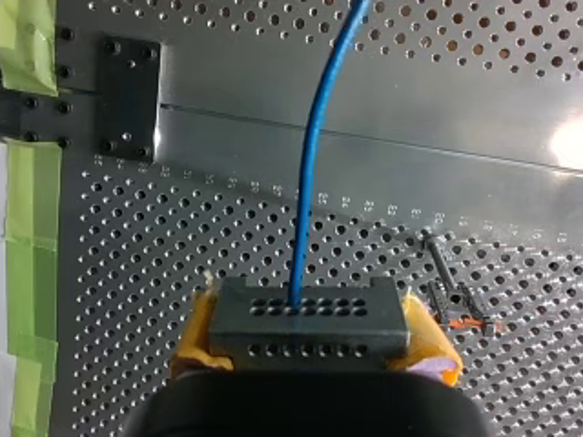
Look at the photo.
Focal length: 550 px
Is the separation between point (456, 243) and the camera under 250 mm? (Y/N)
N
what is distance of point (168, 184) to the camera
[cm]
48 cm
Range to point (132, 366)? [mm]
532 mm
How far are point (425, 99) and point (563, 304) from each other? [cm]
21 cm
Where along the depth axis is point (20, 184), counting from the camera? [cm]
50 cm
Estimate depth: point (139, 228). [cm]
50 cm
